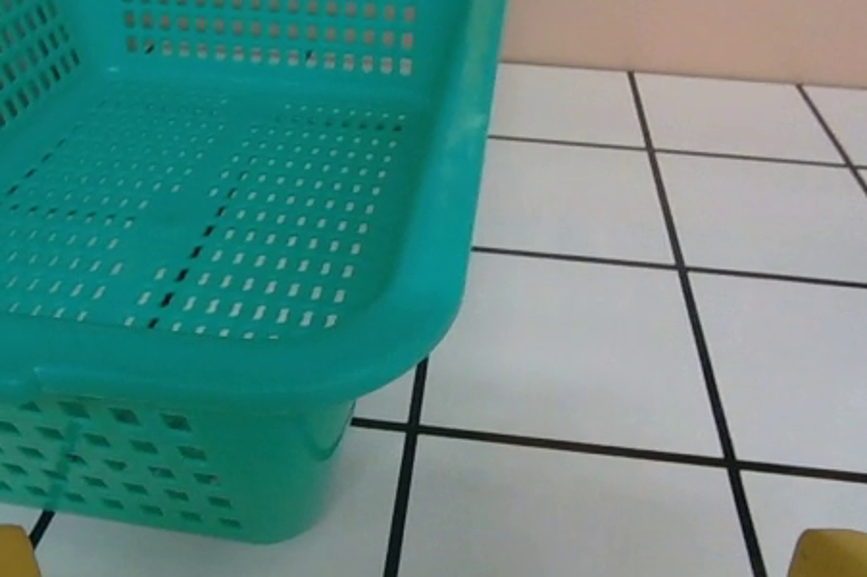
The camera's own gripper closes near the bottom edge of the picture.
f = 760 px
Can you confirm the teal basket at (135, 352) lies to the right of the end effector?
no
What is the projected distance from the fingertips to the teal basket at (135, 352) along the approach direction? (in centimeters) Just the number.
3.2
